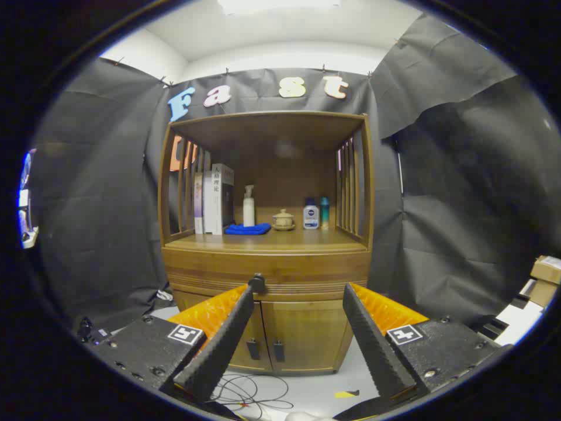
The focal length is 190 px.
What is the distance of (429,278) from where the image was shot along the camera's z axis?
58.6 centimetres

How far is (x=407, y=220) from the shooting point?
33.23 inches

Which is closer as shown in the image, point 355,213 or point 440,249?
point 355,213

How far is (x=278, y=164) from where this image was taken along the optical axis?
749 mm

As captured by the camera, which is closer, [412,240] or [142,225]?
[412,240]

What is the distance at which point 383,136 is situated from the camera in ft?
3.014

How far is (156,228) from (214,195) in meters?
0.849

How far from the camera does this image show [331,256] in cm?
40.2

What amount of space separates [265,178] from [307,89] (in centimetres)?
83.6

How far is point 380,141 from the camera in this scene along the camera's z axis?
0.930m

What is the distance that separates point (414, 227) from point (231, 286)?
0.890 metres

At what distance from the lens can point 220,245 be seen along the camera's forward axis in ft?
1.546

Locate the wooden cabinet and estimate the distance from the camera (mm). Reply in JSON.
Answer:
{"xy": [266, 275], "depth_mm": 412}

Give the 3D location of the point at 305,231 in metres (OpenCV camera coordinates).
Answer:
(0.087, 0.087, 0.660)

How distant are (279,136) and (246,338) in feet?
2.384

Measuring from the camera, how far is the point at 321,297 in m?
0.403

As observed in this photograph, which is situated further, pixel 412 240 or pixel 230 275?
pixel 412 240

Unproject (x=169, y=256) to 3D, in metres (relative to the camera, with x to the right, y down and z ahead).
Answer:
(-0.302, 0.138, 0.424)
